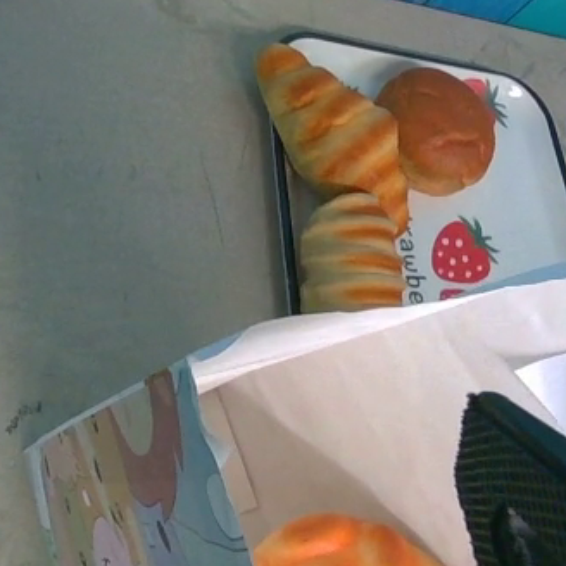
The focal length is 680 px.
Q: If the photo were rotated 180 degrees, would the glossy golden croissants be to the right or left of the round bun?
A: right
Q: If the round bun were turned to face toward the glossy golden croissants, which way would it face in the image, right or left?
A: left
